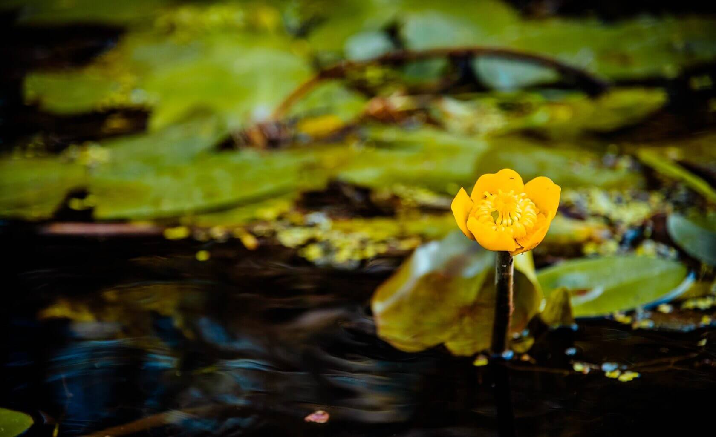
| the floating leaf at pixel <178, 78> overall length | 11.4 inches. |
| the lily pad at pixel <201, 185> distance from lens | 25.7 inches. |
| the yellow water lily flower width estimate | 2.0 inches. |
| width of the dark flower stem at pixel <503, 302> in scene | 0.3 inches. |
